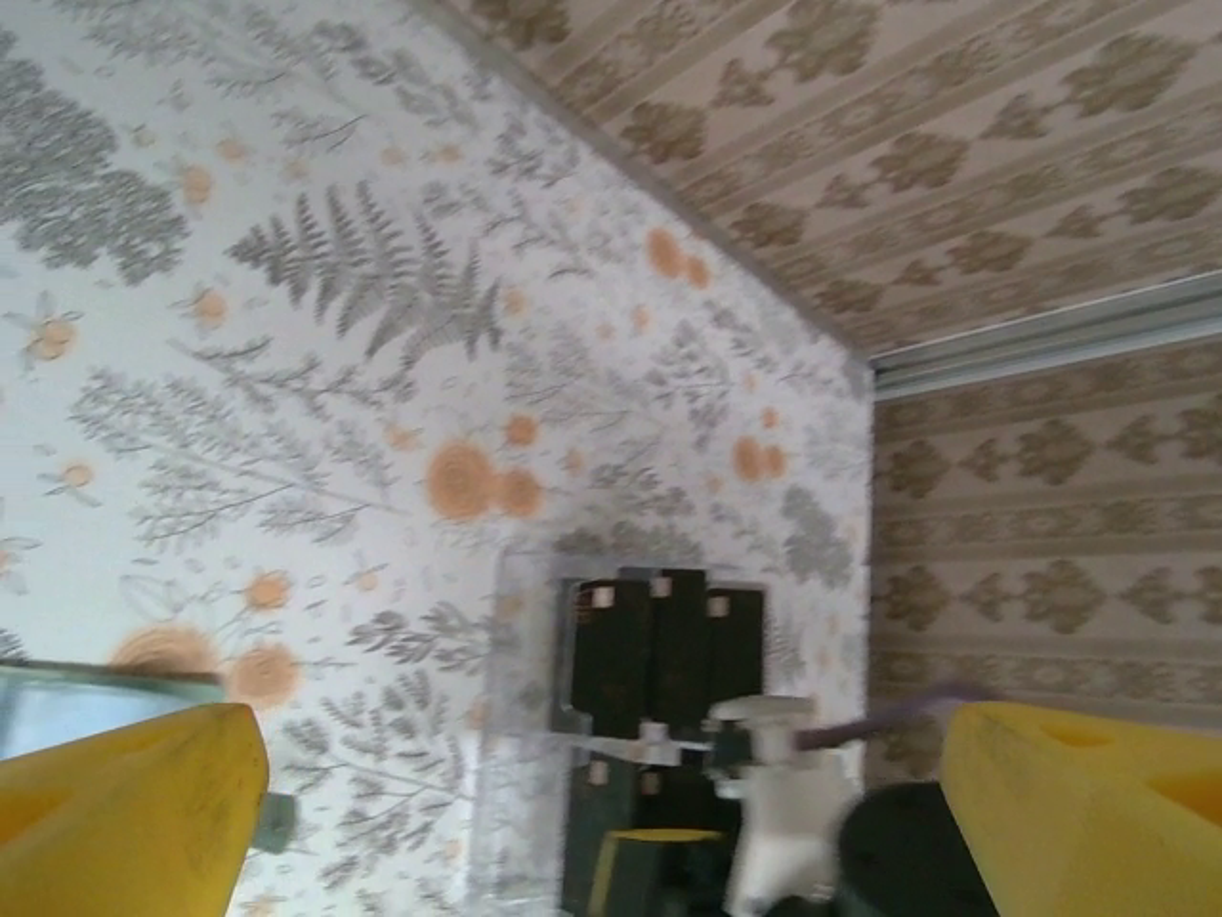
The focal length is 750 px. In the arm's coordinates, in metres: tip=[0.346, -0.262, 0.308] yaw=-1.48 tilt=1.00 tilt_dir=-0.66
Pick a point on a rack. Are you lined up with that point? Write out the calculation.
Rack: pixel (526, 650)
Spot straight below the gripper: (90, 662)
Offset right in the picture ~ 0.217 m
Offset up in the picture ~ -0.003 m
Picture right, in the arm's axes = (cos(yaw), sin(yaw)) = (cos(-1.48), sin(-1.48)) = (0.091, -0.996)
Picture up, in the arm's axes = (-sin(yaw), cos(yaw)) = (0.996, 0.091)
Move = offset right * picture right + offset up * picture up = 0.217 * (0.091, -0.996) + (-0.003) * (0.996, 0.091) = (0.017, -0.216) m
New position = tip + move = (0.346, -0.262) + (0.017, -0.216) = (0.363, -0.478) m
Distance to move = sqrt(0.017**2 + (-0.216)**2) = 0.217 m
Lined up (within 0.02 m)? 0.217 >= 0.02, so no
